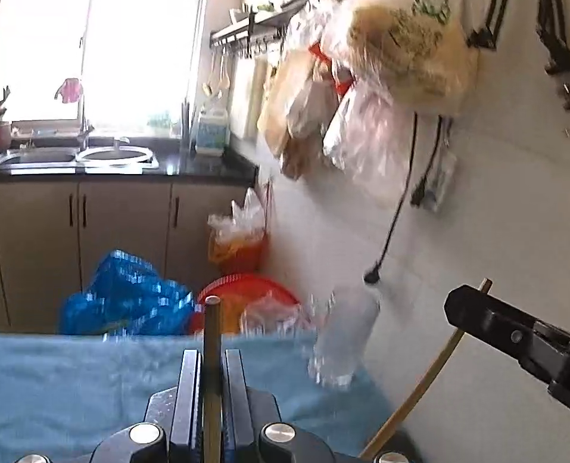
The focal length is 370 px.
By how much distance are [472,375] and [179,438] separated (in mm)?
629

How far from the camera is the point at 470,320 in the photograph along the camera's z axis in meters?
0.14

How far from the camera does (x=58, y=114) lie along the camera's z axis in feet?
5.25

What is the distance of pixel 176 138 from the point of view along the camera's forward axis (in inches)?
72.19

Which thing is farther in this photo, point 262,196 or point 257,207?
point 262,196

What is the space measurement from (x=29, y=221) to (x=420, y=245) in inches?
52.80

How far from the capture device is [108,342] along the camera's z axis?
534mm

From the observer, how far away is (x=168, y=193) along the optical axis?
137.8cm

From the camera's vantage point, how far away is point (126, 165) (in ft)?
4.47

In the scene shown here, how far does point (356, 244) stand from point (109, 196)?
3.087 feet

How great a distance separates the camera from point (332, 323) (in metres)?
0.55

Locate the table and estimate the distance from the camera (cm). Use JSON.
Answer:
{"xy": [49, 394], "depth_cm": 39.3}

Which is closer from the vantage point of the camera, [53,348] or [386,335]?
[53,348]

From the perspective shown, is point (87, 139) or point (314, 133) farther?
point (87, 139)

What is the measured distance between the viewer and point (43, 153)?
138.0 centimetres

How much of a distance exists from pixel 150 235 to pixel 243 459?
144.2cm

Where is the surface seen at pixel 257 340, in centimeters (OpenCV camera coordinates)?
(-4.7, 19.7, 64.5)

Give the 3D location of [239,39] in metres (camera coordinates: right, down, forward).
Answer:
(-0.149, -0.774, 1.319)
